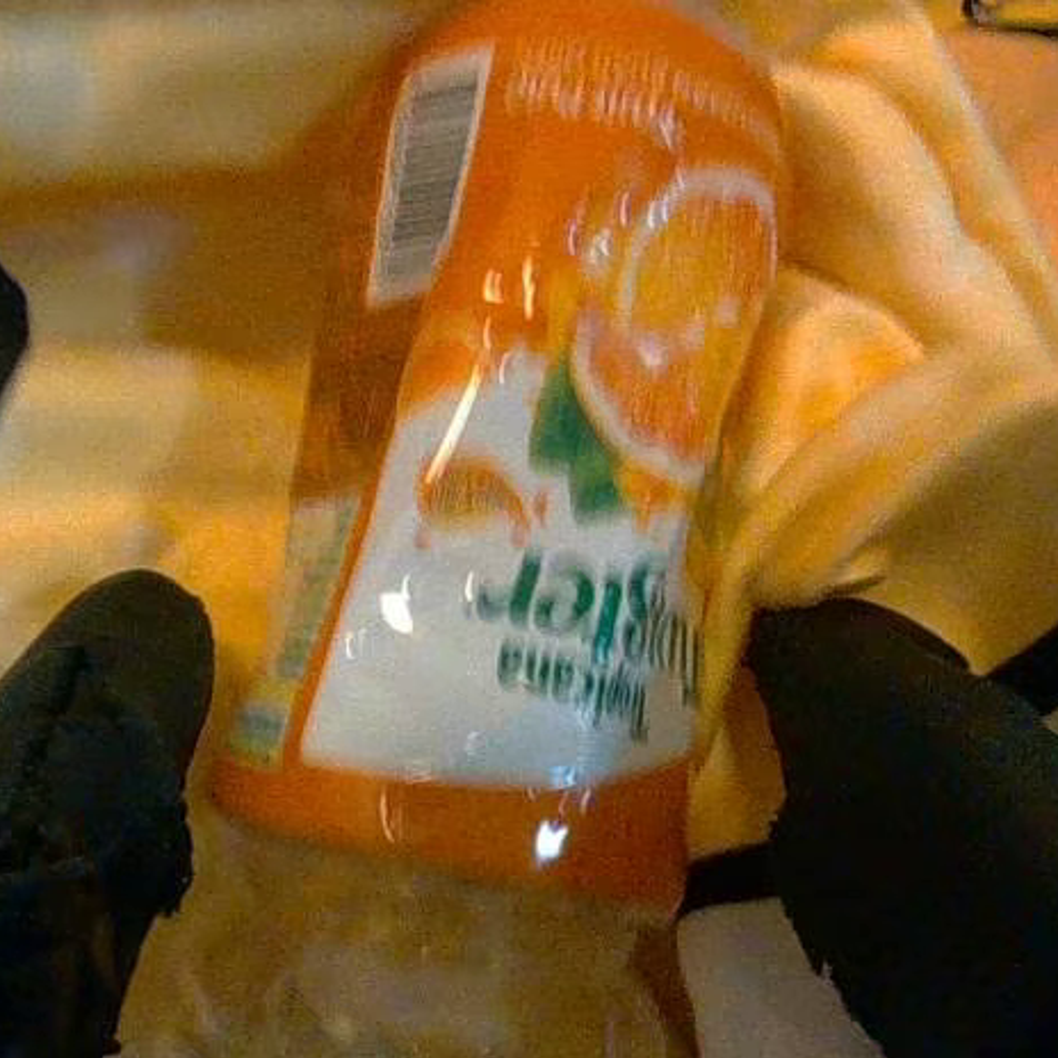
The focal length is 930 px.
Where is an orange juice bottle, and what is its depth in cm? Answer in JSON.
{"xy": [470, 712], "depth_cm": 8.1}
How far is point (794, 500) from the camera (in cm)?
9.4
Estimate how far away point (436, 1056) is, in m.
0.096
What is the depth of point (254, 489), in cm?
11.8
